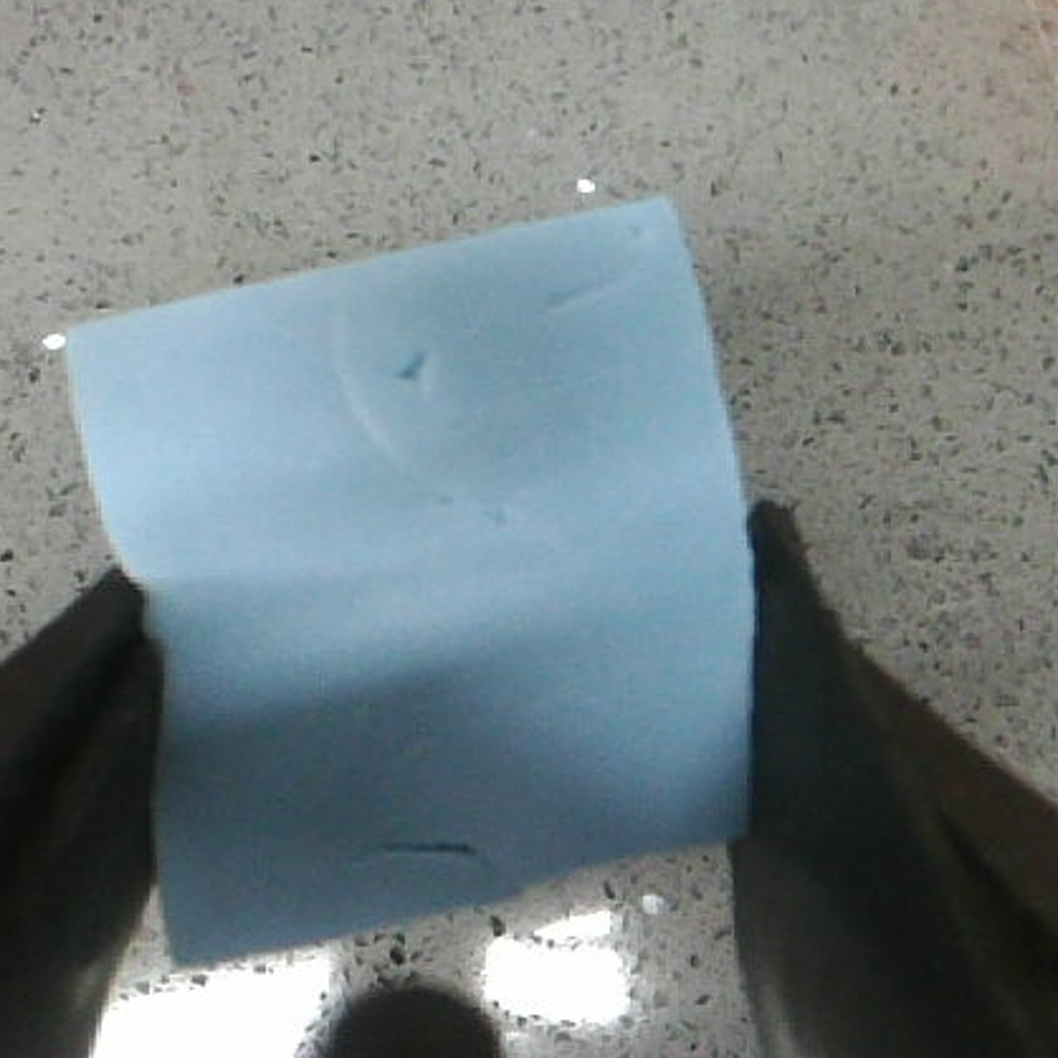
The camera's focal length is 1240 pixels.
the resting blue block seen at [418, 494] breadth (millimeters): 52
